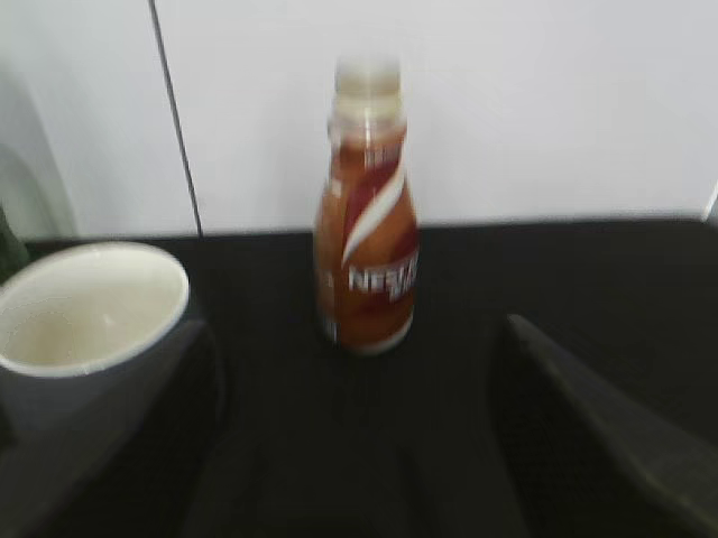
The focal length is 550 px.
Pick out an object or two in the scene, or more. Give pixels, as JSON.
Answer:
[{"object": "grey mug", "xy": [90, 314]}, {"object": "coffee bottle", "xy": [367, 224]}]

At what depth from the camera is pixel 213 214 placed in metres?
0.431

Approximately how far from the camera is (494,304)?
1.108 feet

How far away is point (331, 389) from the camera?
27.7 centimetres

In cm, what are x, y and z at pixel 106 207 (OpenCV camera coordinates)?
(-19.3, -3.1, 41.9)

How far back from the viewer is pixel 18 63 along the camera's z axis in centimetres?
35.9

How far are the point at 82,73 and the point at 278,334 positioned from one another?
0.219 m

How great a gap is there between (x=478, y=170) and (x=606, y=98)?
0.347 feet

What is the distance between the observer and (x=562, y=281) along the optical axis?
1.180 feet

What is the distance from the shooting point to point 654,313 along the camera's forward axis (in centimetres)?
33.0

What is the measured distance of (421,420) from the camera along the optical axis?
261mm

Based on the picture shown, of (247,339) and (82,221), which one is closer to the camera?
(247,339)

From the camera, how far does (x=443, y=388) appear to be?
0.912ft

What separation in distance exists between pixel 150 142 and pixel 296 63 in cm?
11.8

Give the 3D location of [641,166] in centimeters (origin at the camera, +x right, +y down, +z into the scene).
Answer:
(22.5, -6.6, 44.7)

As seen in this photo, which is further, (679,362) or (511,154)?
(511,154)

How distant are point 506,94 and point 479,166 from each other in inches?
2.33
